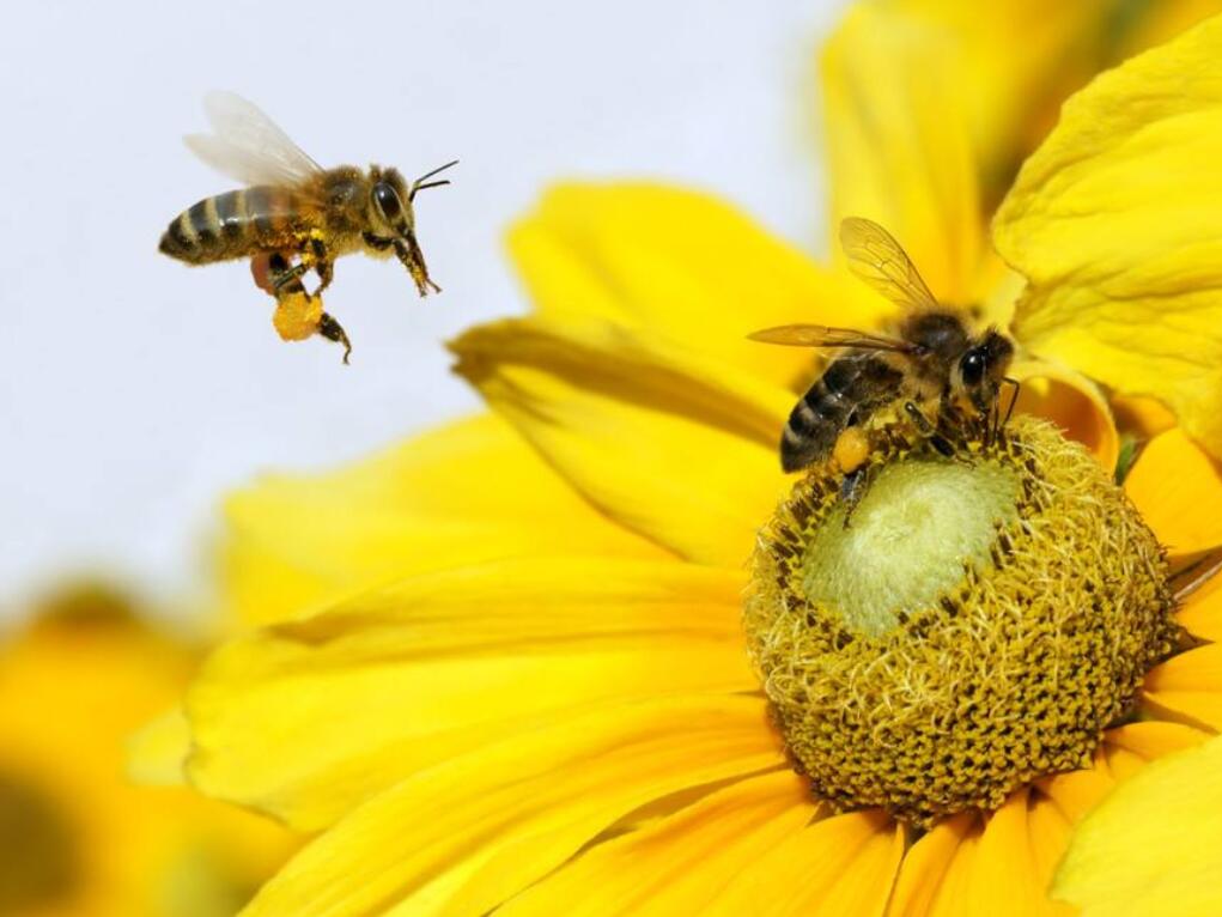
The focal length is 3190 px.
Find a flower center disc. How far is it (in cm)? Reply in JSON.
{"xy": [956, 615], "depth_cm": 14.7}
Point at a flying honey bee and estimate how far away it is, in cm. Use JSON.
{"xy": [293, 216], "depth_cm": 17.3}
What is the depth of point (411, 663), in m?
0.16
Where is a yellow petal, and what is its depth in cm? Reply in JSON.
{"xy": [450, 675], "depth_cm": 16.4}
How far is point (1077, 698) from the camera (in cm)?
14.8
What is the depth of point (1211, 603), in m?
0.15
